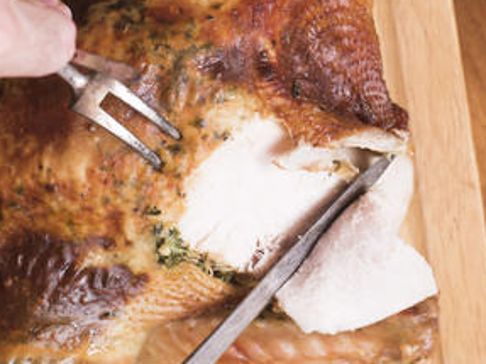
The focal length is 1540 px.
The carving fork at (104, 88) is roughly 2.5 cm across.
